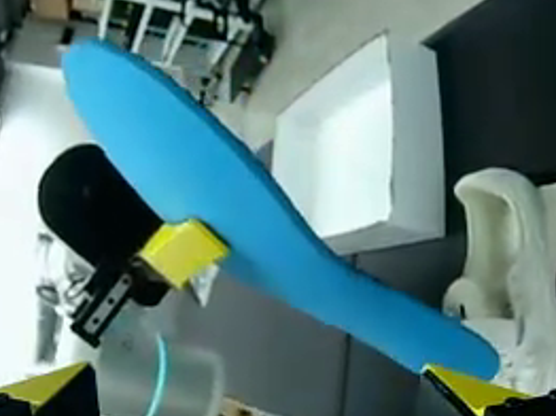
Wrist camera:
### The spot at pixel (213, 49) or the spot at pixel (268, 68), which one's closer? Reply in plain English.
Looks like the spot at pixel (268, 68).

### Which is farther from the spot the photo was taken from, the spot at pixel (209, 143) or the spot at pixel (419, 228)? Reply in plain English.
Probably the spot at pixel (419, 228).

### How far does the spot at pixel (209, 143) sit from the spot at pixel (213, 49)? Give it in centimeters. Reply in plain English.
Somewhere around 535.6 cm.

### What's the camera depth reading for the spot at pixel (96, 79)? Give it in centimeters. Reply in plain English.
Close to 15.4 cm.

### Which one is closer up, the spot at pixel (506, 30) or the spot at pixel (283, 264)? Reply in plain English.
It's the spot at pixel (283, 264).

